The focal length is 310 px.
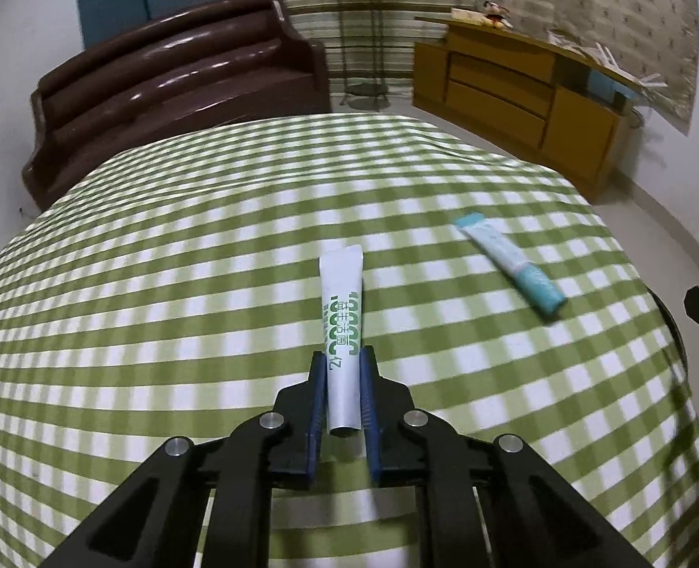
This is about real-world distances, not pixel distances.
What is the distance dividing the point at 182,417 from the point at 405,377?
0.350ft

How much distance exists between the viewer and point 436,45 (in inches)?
52.30

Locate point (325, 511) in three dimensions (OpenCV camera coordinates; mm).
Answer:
(-9, 89, 98)

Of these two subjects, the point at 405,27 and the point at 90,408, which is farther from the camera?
the point at 405,27

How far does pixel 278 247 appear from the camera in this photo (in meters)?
0.189

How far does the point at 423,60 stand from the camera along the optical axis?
1.468 metres

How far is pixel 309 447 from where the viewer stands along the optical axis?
0.230 ft

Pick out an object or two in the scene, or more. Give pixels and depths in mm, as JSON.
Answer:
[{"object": "checked counter", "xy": [160, 298], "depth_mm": 169}, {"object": "white tube", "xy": [342, 317], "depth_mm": 133}]

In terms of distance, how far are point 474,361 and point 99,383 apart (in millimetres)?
206

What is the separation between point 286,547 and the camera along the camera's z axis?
8.7 cm

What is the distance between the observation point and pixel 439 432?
0.072 m

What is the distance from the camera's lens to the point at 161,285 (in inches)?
6.90

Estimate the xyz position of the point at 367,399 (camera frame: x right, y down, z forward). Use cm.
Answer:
(0.6, 3.6, 9.2)

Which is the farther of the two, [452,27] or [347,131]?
[452,27]

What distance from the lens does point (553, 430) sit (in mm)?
108

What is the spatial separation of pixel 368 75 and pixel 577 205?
200.9 cm

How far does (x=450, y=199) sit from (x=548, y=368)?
13.3 cm

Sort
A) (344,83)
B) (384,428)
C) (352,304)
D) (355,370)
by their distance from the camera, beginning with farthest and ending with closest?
1. (344,83)
2. (352,304)
3. (355,370)
4. (384,428)
